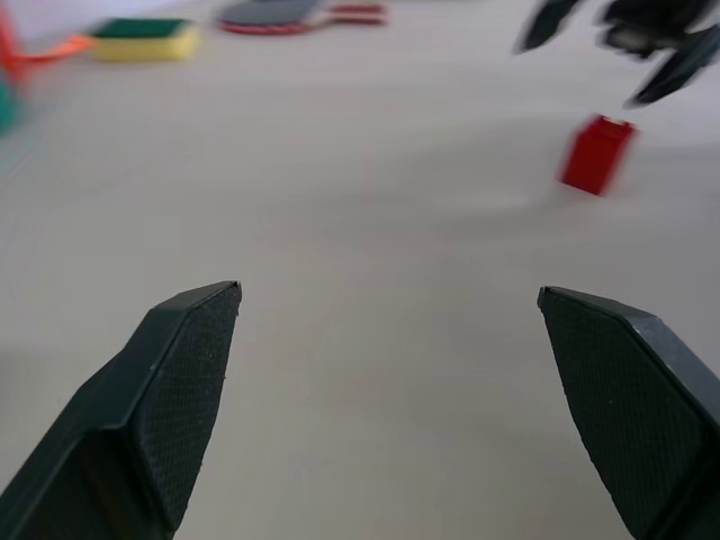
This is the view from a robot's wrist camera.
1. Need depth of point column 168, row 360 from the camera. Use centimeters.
6.4 cm.
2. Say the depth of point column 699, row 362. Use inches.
2.6 in.
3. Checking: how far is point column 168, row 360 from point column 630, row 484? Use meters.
0.073 m.
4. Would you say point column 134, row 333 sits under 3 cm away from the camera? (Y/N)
N.
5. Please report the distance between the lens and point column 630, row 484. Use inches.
2.7 in.
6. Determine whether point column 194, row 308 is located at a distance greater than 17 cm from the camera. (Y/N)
N.
